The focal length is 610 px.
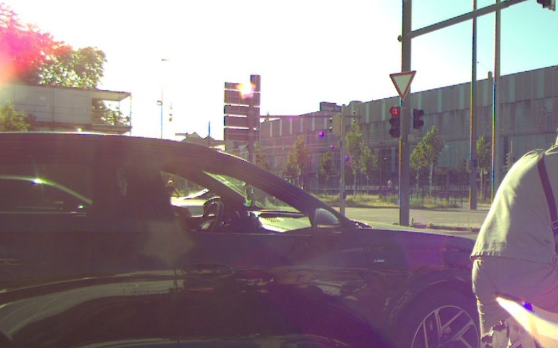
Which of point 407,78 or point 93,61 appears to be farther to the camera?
point 93,61

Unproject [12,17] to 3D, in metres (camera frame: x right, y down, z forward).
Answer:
(-21.63, -12.46, 54.85)

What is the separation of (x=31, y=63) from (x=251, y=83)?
4381cm

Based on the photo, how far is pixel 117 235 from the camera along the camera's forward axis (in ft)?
10.4

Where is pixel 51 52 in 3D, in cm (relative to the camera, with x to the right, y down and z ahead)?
(-2449, -1287, 7195)

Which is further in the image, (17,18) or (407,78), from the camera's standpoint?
(17,18)

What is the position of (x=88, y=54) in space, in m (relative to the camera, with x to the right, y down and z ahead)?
(-19.45, -12.07, 67.93)

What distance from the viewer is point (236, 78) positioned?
3363 cm

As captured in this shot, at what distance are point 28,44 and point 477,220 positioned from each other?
195ft

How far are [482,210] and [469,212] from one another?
12cm

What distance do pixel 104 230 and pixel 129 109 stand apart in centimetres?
4821

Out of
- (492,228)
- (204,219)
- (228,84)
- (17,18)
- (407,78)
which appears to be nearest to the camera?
(492,228)

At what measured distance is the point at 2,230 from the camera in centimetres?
297

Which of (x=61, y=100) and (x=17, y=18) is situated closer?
(x=61, y=100)

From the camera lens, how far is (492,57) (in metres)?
19.0

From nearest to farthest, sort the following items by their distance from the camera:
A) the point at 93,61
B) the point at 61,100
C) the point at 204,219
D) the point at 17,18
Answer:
the point at 204,219 < the point at 61,100 < the point at 17,18 < the point at 93,61

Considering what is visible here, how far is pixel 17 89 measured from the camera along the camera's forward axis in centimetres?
4693

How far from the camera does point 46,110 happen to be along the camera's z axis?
156 ft

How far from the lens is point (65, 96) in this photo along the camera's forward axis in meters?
48.2

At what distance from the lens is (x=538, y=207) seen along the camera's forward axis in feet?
7.80

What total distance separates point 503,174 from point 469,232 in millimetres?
289

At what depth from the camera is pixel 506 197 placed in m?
2.44

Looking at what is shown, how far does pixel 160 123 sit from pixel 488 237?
43617 mm
